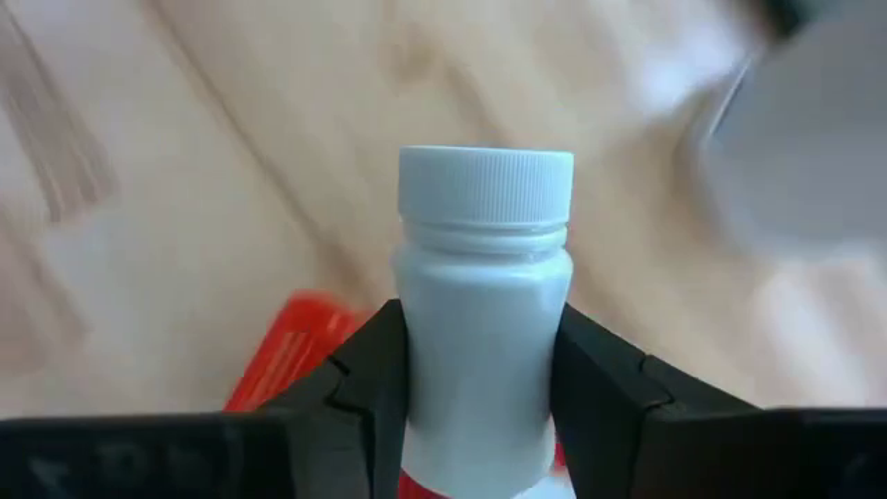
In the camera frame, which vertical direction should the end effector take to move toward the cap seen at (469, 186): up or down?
Up.
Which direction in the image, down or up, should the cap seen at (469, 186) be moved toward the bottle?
Down.
